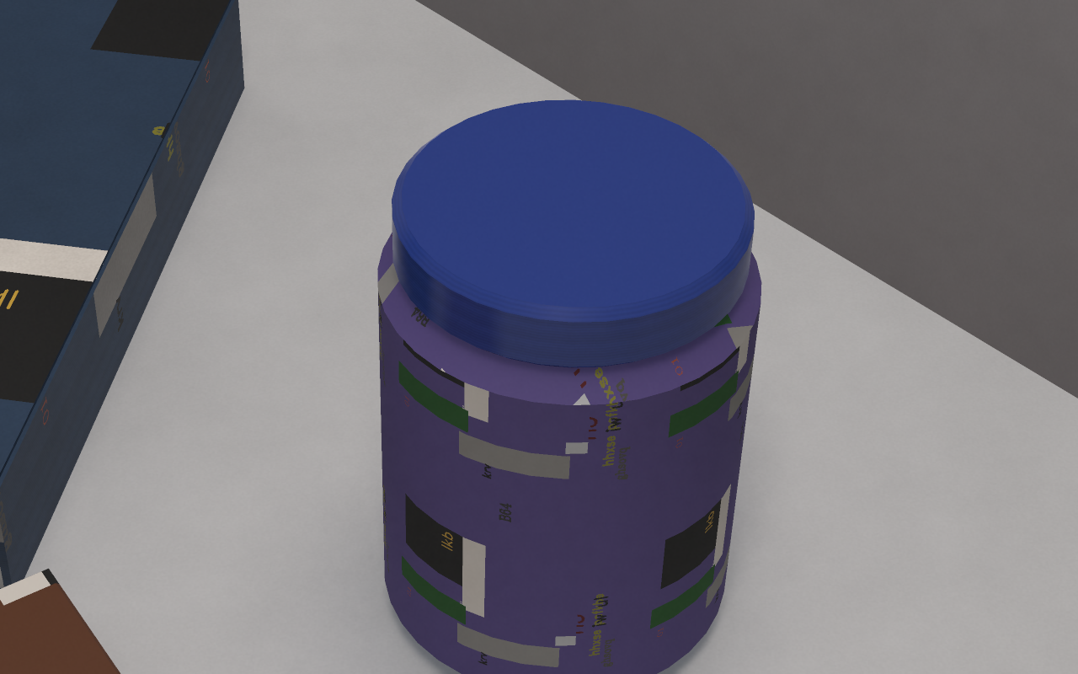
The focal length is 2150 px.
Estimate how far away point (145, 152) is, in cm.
56.4
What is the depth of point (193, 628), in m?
0.484
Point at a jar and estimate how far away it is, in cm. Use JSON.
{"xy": [563, 388], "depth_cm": 40.9}
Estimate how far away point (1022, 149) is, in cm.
75.9
